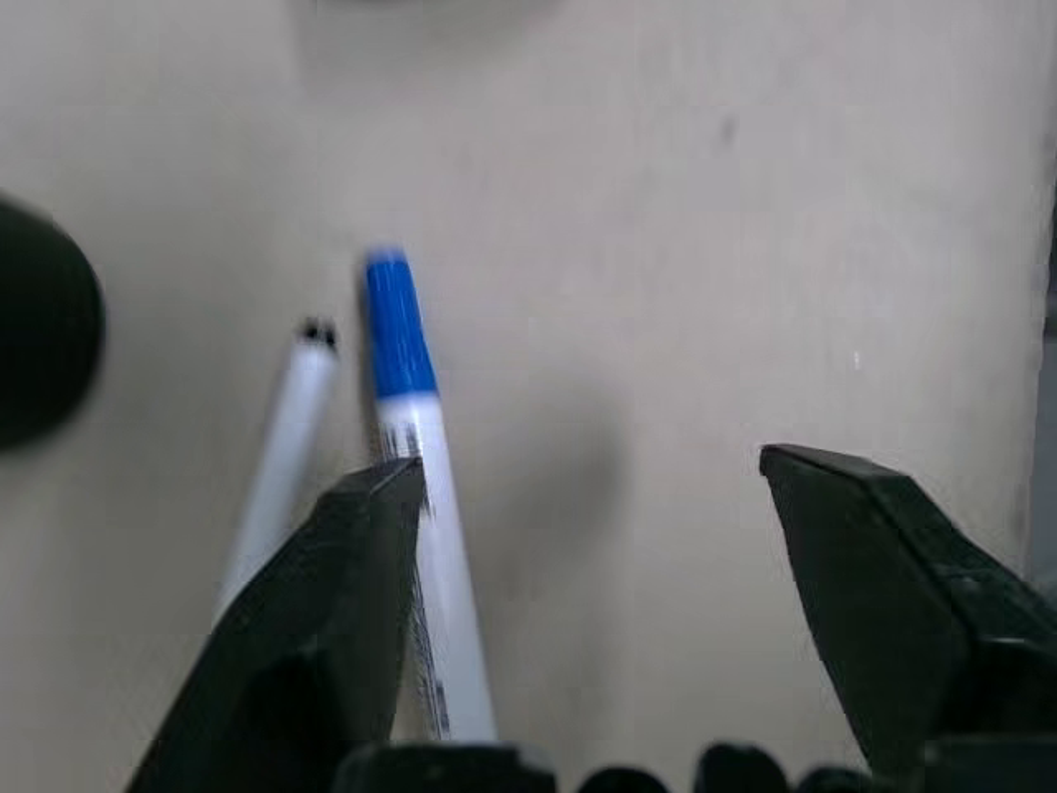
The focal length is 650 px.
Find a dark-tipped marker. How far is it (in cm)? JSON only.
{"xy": [284, 461], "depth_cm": 13.8}
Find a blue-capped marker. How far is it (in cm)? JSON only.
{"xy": [443, 526], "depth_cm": 13.2}
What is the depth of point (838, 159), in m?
0.15
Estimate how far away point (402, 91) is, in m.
0.15
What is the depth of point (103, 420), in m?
0.14
